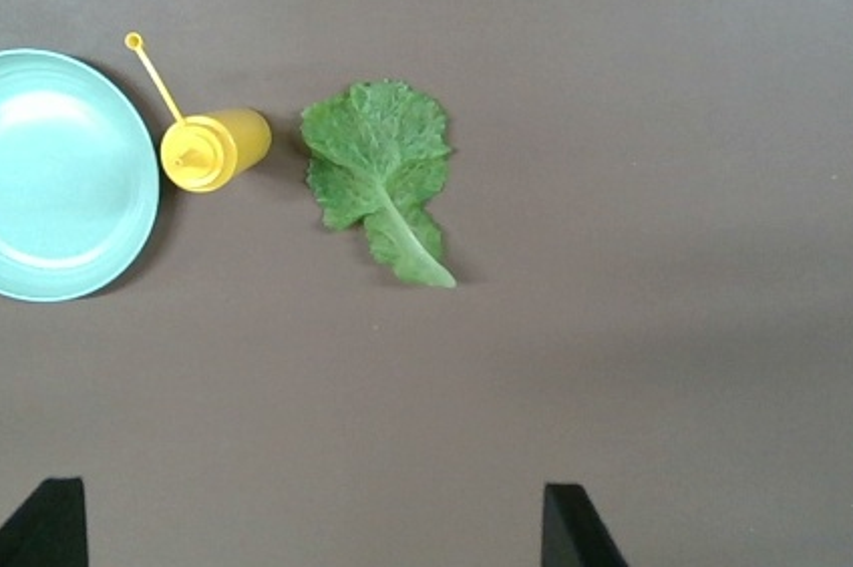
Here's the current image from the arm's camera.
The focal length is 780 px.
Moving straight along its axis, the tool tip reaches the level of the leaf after 44.3cm.
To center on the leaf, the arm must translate right.
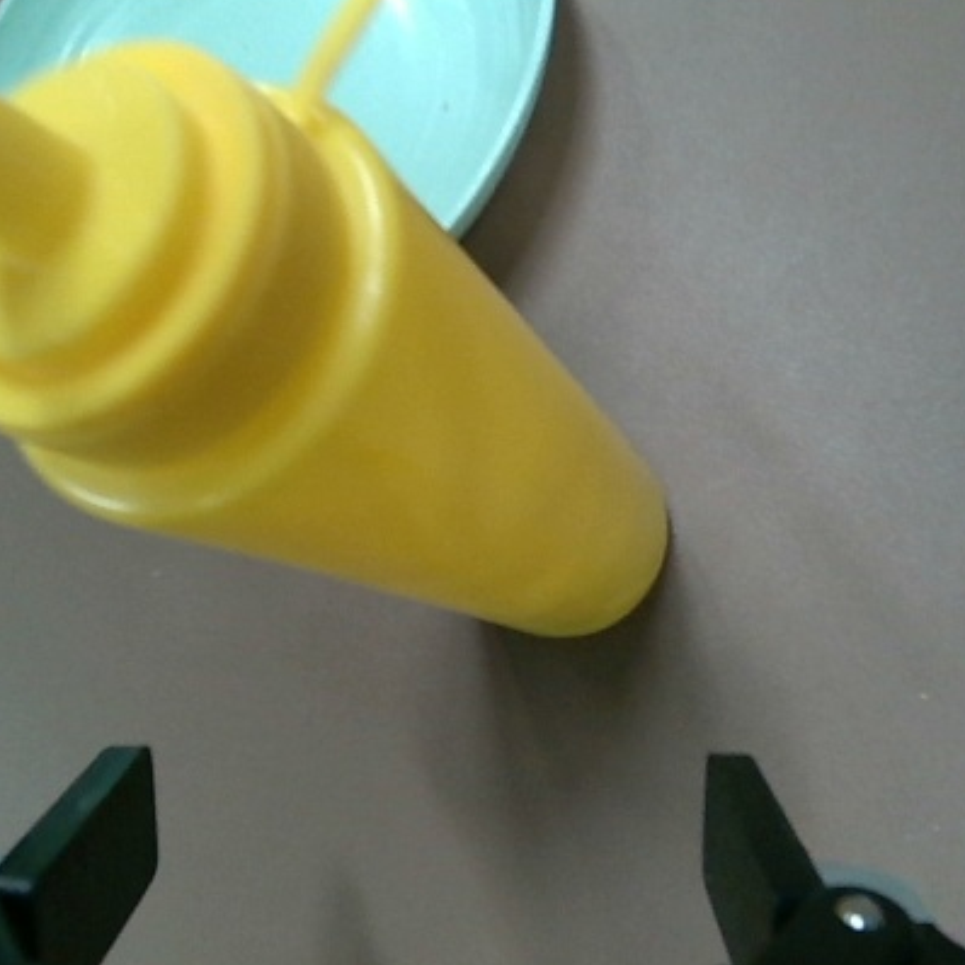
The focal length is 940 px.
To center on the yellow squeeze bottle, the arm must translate left.
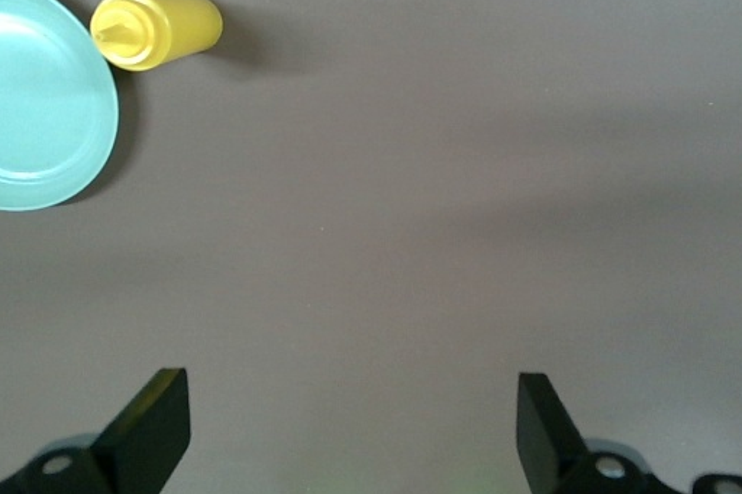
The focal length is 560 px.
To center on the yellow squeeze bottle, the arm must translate left.
